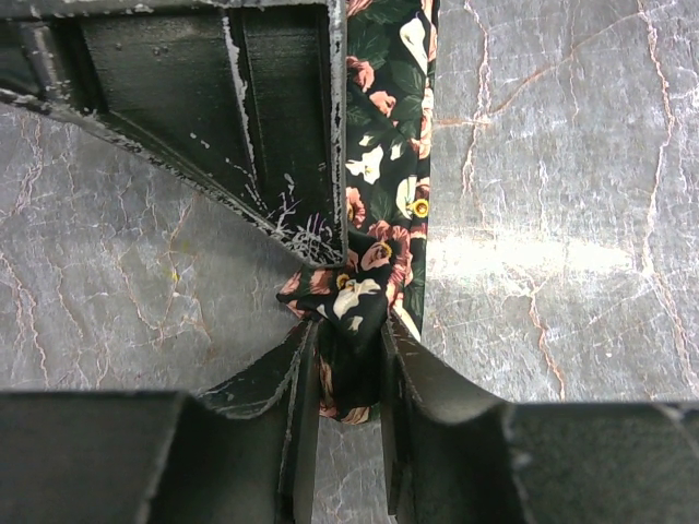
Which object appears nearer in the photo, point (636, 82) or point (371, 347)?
point (371, 347)

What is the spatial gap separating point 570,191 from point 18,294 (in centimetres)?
21.8

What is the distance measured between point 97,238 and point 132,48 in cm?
10.2

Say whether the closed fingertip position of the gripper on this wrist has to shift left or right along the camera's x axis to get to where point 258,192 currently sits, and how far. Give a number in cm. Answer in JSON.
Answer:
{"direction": "left", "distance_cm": 2.4}

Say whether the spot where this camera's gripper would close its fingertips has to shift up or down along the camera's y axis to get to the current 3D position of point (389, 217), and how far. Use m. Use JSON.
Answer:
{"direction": "up", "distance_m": 0.035}

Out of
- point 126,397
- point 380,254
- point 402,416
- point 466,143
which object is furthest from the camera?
point 466,143

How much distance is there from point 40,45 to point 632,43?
7.84 inches

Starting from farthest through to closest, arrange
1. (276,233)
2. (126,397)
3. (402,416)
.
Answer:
(276,233)
(402,416)
(126,397)

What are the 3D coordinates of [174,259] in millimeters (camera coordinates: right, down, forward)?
(-70, -2, 165)

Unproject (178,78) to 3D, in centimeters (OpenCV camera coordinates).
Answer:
(-3.9, -4.1, 9.4)

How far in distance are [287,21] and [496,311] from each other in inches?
4.61

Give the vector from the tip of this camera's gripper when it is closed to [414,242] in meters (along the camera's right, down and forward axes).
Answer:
(0.023, -0.026, 0.007)

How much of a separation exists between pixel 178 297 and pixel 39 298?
2.19 inches

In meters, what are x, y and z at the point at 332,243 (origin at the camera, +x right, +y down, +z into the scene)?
(-0.007, -0.006, 0.128)

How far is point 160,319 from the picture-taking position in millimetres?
162

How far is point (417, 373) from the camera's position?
8.9cm

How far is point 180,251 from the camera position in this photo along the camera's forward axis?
0.544 ft

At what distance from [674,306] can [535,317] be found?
0.05m

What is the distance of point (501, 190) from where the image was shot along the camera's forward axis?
6.47 inches

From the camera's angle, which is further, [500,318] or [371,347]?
[500,318]

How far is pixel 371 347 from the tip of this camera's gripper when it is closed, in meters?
0.02

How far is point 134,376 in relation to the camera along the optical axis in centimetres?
16.0

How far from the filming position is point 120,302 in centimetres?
16.4

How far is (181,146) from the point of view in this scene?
0.10 metres

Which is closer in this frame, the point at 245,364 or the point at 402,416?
the point at 402,416

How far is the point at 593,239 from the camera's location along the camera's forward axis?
0.526 ft

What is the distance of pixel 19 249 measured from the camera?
0.17m
